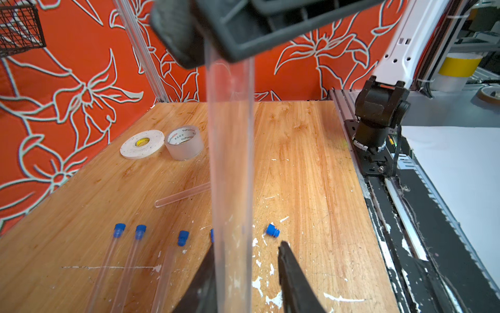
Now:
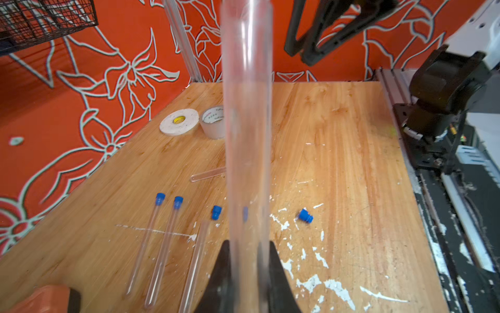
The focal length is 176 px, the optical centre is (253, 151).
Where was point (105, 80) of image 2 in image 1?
[53, 103]
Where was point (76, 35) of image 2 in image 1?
[19, 56]
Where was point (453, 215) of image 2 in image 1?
[395, 215]
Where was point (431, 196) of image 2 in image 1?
[378, 199]
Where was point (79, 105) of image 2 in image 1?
[18, 131]
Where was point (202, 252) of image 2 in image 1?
[168, 283]
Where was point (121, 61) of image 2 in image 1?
[74, 83]
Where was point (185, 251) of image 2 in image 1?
[147, 285]
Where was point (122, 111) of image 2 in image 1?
[75, 135]
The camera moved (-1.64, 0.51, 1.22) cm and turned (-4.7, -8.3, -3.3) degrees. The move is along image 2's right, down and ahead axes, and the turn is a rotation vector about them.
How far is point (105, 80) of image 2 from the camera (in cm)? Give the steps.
Match in image 1: (53, 103)
Lens distortion: small
With the camera's turn undone = (53, 103) rotated by (4.7, 8.3, 3.3) degrees = (102, 85)
Parallax in y = 85 - 80 = 5 px, too small to triangulate
Depth ~ 49.8 cm
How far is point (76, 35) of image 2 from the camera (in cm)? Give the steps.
Match in image 1: (19, 56)
Lens distortion: small, but non-square pixels can throw off triangulation
Depth ~ 43.0 cm
